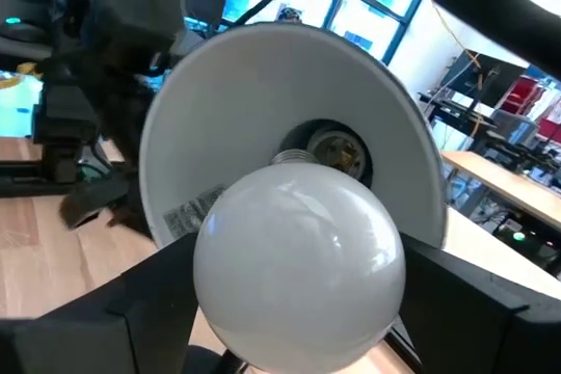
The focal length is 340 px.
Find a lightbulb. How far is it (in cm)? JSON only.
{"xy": [300, 263], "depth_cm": 7.6}
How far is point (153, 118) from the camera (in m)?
0.14
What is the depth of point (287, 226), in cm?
7.8
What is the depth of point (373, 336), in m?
0.08
